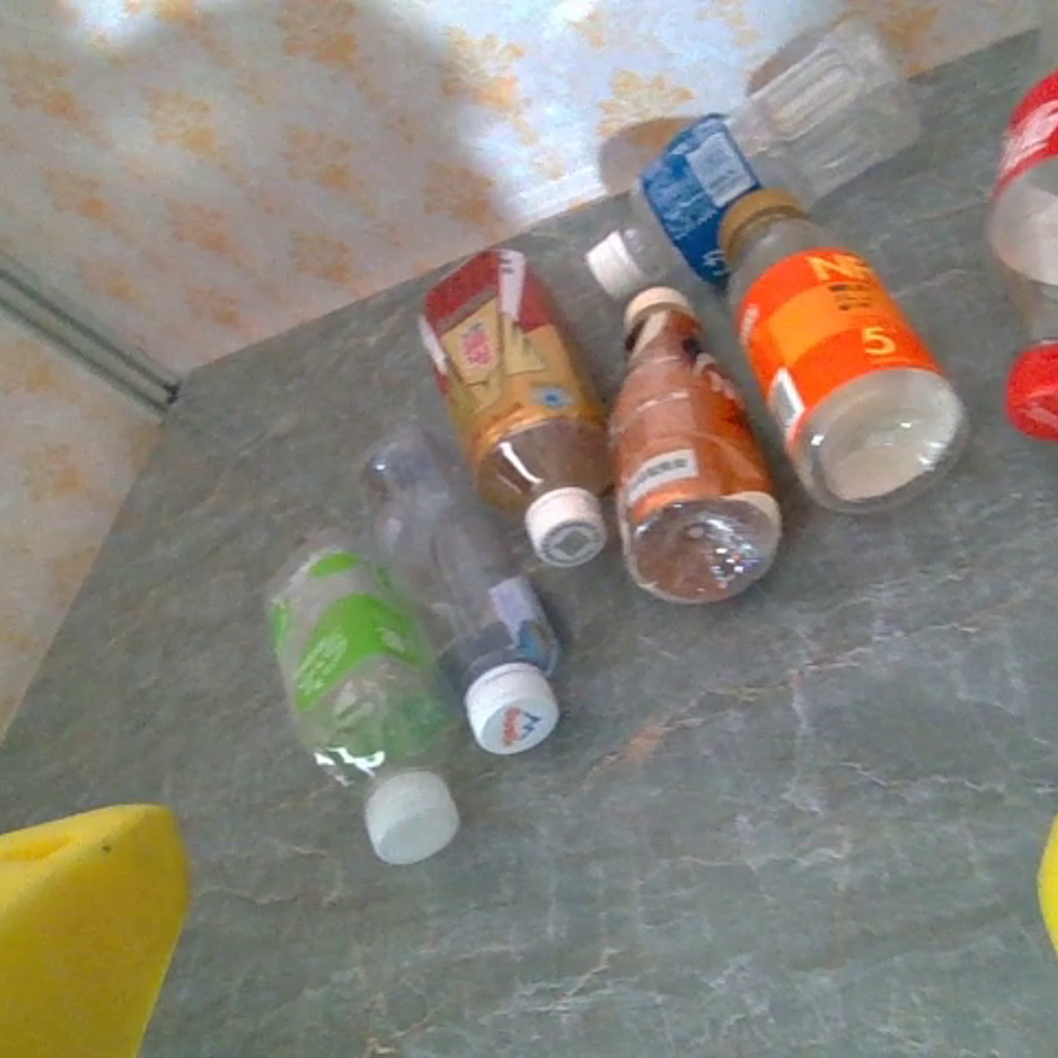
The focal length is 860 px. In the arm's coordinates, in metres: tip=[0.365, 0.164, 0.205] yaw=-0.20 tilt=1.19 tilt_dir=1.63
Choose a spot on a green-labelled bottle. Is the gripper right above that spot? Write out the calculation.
Green-labelled bottle: pixel (349, 664)
Going straight down, the gripper lands at: (1011, 1038)
Gap right in the image: about -0.203 m
Gap up in the image: about 0.137 m
Image right, in the arm's axes = (cos(yaw), sin(yaw)) = (cos(-0.20), sin(-0.20)) = (0.980, -0.199)
Image up, in the arm's axes = (-sin(yaw), cos(yaw)) = (0.199, 0.980)
Move = gap right * image right + gap up * image up = -0.203 * (0.980, -0.199) + 0.137 * (0.199, 0.980) = (-0.172, 0.175) m
Goal = tip + move = (0.365, 0.164) + (-0.172, 0.175) = (0.193, 0.339) m
Distance to move = sqrt((-0.172)^2 + 0.175^2) = 0.245 m
Lined up (within 0.02 m)? 0.245 >= 0.02, so no
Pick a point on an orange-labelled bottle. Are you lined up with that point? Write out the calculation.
Orange-labelled bottle: pixel (834, 331)
Going straight down, the gripper lands at: (1011, 1038)
Gap right in the image: about 0.012 m (as if seen from straight overhead; perspective puts the point's pixel left of the landing spot)
Gap up in the image: about 0.199 m
Image right, in the arm's axes = (cos(yaw), sin(yaw)) = (cos(-0.20), sin(-0.20)) = (0.980, -0.199)
Image up, in the arm's axes = (-sin(yaw), cos(yaw)) = (0.199, 0.980)
Move = gap right * image right + gap up * image up = 0.012 * (0.980, -0.199) + 0.199 * (0.199, 0.980) = (0.051, 0.193) m
Goal = tip + move = (0.365, 0.164) + (0.051, 0.193) = (0.416, 0.357) m
Distance to move = sqrt(0.051^2 + 0.193^2) = 0.200 m
Lined up (within 0.02 m)? 0.200 >= 0.02, so no
